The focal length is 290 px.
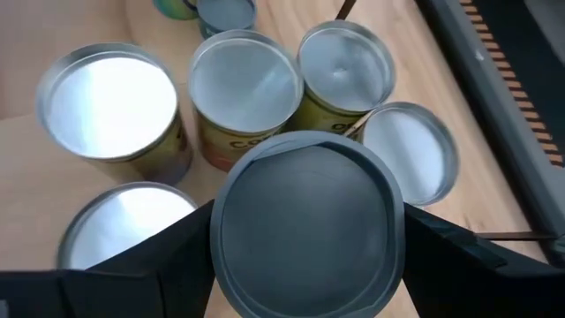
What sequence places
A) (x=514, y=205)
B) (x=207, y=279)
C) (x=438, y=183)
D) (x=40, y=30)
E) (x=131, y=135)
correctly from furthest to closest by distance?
(x=514, y=205), (x=40, y=30), (x=438, y=183), (x=131, y=135), (x=207, y=279)

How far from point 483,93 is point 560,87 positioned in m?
0.156

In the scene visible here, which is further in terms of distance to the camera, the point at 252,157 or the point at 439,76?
the point at 439,76

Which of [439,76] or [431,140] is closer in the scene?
[431,140]

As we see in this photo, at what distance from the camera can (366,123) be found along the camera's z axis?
0.584ft

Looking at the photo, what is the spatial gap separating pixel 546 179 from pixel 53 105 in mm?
512

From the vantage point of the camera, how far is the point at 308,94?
0.179m

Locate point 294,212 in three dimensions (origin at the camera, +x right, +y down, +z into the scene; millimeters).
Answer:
(5, 17, 95)

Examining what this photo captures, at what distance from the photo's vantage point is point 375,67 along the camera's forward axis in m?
0.191

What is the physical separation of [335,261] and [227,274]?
35mm

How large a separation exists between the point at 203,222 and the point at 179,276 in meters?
0.019

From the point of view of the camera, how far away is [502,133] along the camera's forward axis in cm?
36.8

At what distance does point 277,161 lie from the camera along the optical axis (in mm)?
96

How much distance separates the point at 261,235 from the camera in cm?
9.3

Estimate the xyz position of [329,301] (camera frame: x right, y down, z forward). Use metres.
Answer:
(0.016, 0.045, 0.090)

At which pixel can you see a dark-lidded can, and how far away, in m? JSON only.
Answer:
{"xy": [306, 234], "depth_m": 0.095}

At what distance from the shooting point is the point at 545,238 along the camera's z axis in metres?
0.343

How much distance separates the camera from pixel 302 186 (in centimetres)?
9.6
